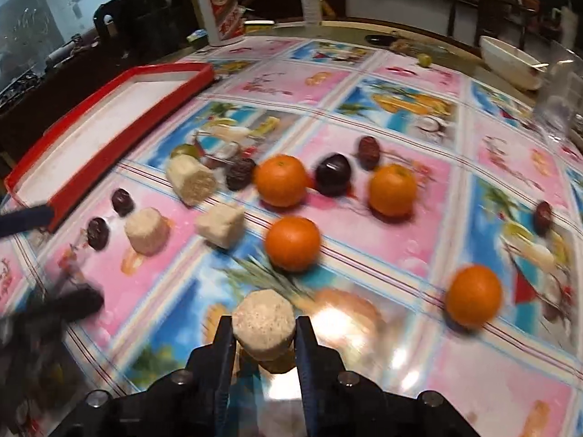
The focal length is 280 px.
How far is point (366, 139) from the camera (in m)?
0.198
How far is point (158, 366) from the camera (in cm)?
14.6
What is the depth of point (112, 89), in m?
0.373
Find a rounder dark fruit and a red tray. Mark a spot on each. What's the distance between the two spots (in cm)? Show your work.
Rounder dark fruit: pixel (333, 173), depth ≈ 18.1 cm
Red tray: pixel (84, 143), depth ≈ 30.8 cm
Difference in the image plane ≈ 31.0 cm
Depth difference = 30.8 - 18.1 = 12.7 cm
Straight-line distance = √(difference in the image plane² + depth difference²) = √(31.0² + 12.7²) = 33.5 cm
